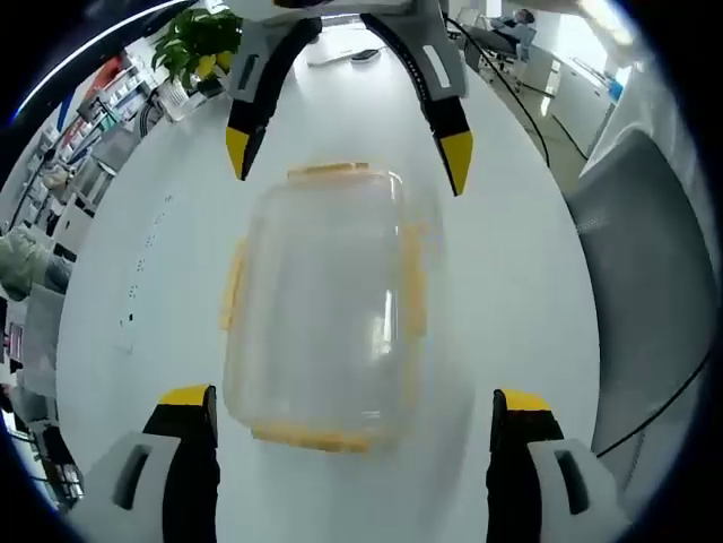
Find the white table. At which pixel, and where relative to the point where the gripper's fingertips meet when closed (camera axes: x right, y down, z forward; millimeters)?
[508,260], offset (148, -69, 73)

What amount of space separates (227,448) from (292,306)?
6.24 inches

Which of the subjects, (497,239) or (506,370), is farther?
(497,239)

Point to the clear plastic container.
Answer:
(322, 306)

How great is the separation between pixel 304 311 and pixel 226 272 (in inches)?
4.11

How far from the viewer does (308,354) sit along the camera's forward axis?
0.616 feet

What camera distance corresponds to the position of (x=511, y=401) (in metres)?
0.076

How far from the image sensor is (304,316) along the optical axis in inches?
7.91

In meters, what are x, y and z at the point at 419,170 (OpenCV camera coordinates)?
(0.071, -0.125, 0.247)

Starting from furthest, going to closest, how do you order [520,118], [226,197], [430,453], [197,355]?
[520,118], [226,197], [197,355], [430,453]

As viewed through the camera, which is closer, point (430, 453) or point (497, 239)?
point (430, 453)

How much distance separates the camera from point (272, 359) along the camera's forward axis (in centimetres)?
18.9

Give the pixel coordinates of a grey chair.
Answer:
(650, 226)

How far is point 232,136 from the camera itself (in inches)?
4.87

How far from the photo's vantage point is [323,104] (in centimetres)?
33.6

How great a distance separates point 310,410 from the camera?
17.0cm

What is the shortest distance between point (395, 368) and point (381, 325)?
0.037 metres

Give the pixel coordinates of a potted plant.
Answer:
[198,40]

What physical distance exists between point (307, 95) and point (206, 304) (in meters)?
0.424

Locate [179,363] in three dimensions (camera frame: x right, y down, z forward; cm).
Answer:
(-19.6, 9.2, 19.5)

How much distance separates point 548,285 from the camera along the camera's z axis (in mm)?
183
